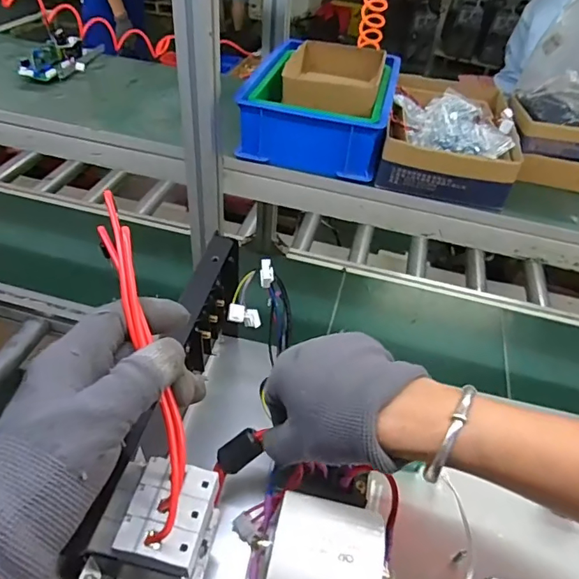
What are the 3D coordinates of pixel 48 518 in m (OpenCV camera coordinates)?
(-0.104, 0.099, 0.207)

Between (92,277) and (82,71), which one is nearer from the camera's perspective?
(82,71)

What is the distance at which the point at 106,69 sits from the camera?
0.888m

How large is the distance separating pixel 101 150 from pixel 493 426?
2.225ft

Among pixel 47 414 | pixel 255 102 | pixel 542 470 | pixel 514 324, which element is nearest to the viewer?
pixel 47 414

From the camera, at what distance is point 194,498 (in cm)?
27.7

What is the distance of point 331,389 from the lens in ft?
0.927

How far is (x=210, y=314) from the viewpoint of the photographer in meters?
0.405

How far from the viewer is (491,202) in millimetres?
625

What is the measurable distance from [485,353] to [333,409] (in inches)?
31.86

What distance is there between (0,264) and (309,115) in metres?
0.931

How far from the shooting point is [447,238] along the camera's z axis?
0.656 meters

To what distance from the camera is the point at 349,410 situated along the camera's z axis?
274 millimetres

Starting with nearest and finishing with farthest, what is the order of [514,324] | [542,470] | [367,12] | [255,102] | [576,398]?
[542,470] < [255,102] < [576,398] < [514,324] < [367,12]

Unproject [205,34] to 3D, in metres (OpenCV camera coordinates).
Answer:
(-0.095, -0.290, 0.546)

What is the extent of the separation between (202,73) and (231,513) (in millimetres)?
478

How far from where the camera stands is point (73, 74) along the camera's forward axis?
84.3 cm

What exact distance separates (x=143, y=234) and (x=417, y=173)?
81.6cm

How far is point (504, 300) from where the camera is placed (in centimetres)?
111.0

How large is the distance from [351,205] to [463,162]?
0.153 m

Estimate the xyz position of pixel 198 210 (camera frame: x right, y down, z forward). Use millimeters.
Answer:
(-132, -115, 695)

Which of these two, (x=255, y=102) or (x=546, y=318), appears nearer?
(x=255, y=102)

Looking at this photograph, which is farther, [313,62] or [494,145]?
[313,62]
